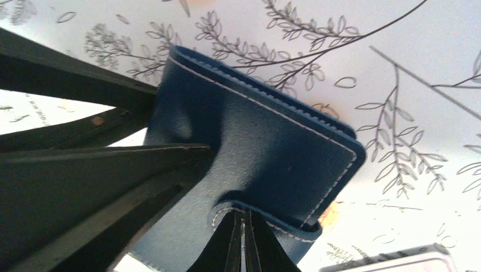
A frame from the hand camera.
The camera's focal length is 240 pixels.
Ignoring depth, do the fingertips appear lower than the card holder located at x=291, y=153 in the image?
Yep
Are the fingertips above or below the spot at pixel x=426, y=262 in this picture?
Above
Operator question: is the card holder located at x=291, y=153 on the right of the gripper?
Yep
